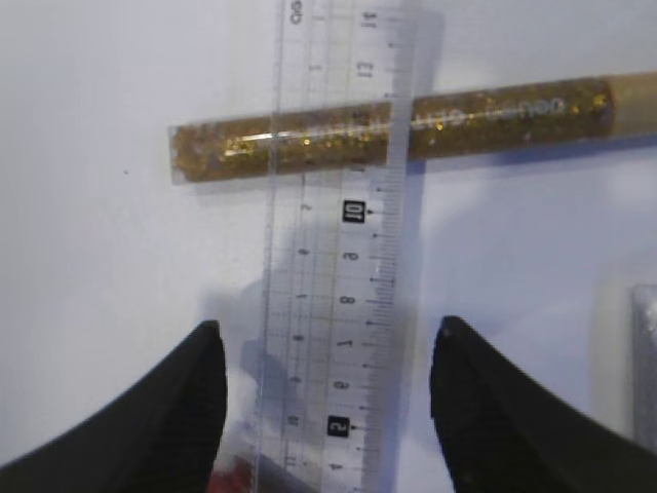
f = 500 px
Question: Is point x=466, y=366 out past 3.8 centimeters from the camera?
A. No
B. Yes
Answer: B

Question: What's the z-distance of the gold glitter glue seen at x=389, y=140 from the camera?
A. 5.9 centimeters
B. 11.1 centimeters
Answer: B

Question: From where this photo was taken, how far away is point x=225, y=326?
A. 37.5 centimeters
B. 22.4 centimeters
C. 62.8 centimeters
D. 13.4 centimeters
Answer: D

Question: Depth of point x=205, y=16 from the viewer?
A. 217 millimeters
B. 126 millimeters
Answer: B

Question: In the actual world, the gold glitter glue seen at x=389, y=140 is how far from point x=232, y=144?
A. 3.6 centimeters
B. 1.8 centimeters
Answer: A

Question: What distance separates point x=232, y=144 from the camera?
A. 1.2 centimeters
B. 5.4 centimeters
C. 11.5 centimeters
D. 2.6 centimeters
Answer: C

